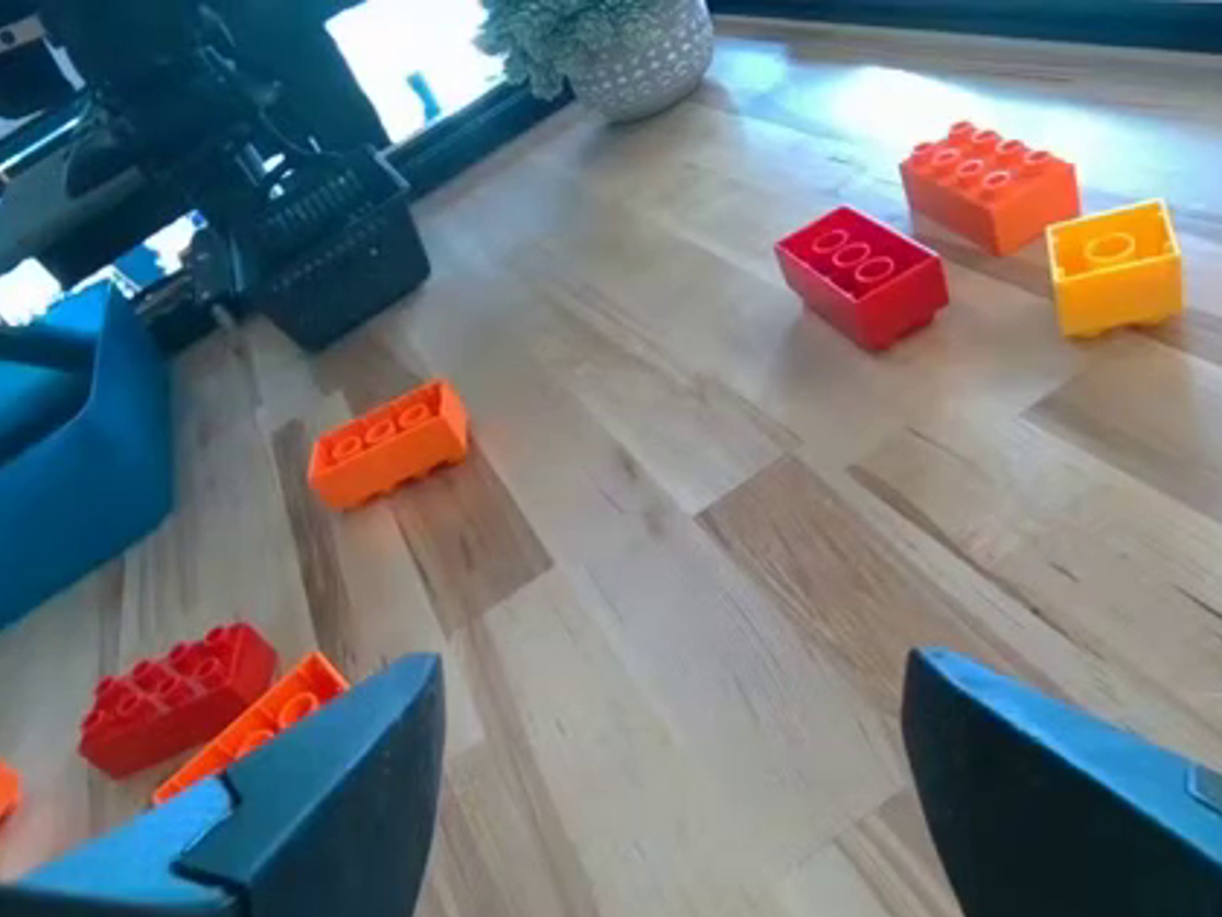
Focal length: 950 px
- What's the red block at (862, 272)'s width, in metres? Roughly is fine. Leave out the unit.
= 0.04
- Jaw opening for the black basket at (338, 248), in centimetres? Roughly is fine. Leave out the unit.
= 10
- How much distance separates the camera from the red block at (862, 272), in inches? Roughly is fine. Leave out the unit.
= 13
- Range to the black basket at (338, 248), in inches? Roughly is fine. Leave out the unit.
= 20
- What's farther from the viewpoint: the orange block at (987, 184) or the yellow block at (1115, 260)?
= orange block
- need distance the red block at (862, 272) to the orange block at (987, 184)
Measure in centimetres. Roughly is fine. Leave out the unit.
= 6
